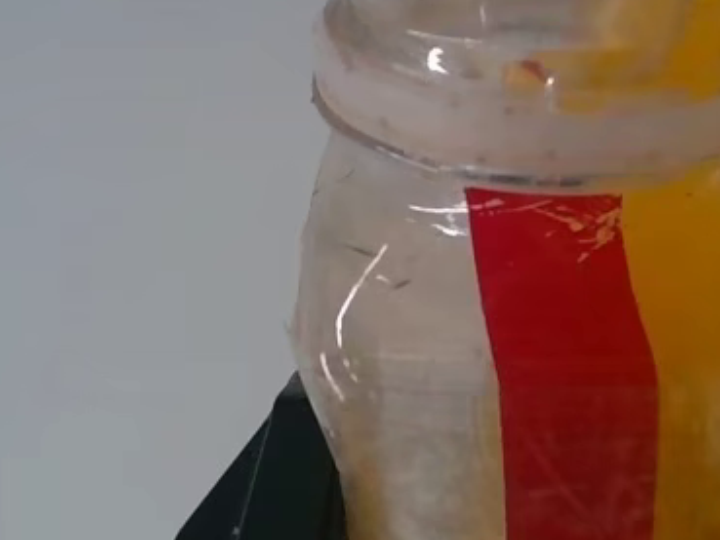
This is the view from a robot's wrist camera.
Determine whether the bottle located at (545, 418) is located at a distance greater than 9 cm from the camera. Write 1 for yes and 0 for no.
0
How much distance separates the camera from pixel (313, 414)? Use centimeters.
7.2
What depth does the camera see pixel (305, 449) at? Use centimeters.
6.9
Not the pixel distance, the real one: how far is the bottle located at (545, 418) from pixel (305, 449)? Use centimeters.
2.3
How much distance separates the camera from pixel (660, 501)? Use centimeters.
5.8
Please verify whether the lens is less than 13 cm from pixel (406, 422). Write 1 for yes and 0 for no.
1
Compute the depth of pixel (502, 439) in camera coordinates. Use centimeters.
5.8
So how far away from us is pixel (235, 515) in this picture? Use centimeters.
6.4
